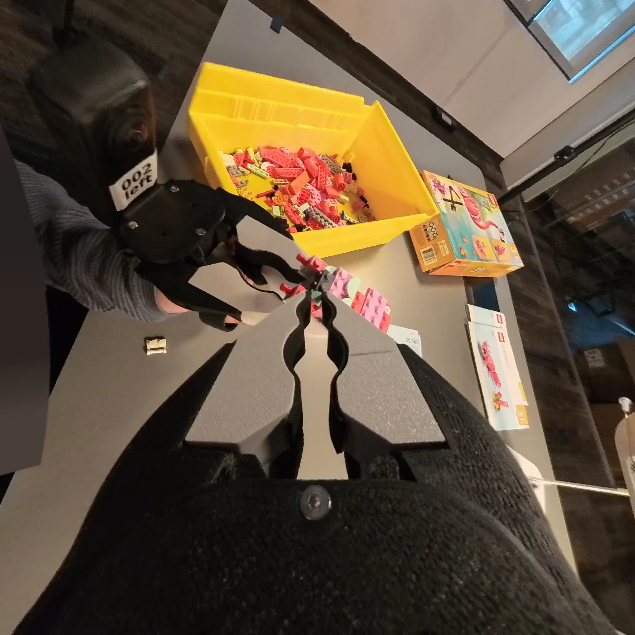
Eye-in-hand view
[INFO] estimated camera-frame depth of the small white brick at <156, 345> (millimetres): 262
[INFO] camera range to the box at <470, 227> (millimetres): 524
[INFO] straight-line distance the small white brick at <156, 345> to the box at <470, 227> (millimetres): 568
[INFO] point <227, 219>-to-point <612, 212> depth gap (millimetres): 2725
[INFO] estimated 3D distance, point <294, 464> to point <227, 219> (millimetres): 251
